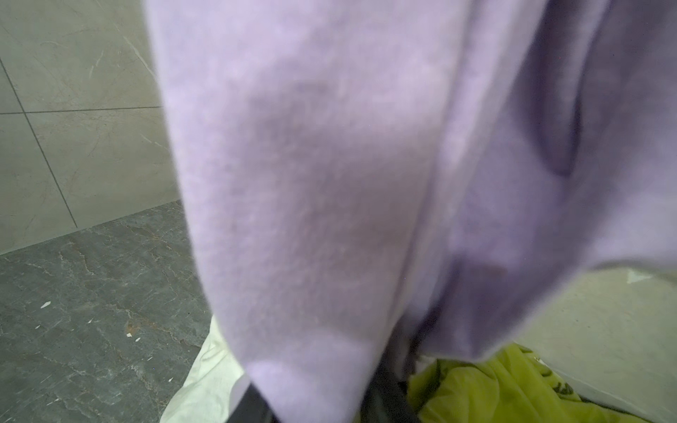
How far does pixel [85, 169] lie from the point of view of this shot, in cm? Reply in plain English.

From the lens, pixel [85, 169] is about 48 cm away.

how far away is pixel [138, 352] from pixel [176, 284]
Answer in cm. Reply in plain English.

The Euclidean distance from pixel [176, 284] to pixel [138, 352] measures 10 cm.

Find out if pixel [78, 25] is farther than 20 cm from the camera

Yes

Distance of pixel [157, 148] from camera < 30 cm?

No

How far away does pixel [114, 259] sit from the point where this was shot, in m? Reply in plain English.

The camera sees pixel [114, 259] at a depth of 0.40 m.

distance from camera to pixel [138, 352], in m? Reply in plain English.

In this image, the depth of pixel [138, 352] is roughly 0.29 m.

